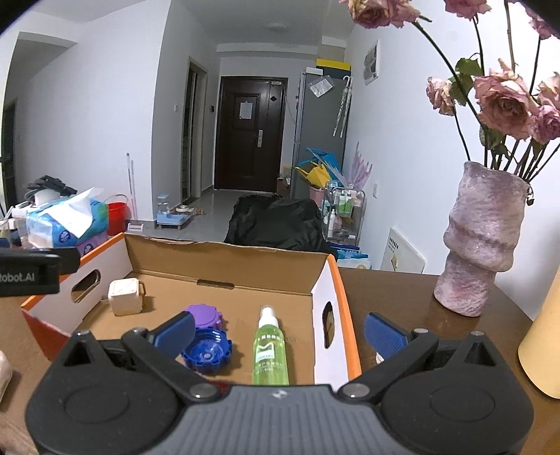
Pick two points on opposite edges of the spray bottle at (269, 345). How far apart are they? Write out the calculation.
True span ≈ 3.2 cm
Opposite edges: (253, 345), (285, 345)
Apparent span = 285 - 253 = 32 px
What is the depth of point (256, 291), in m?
0.383
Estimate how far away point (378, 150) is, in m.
1.614
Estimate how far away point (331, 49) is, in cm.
267.1
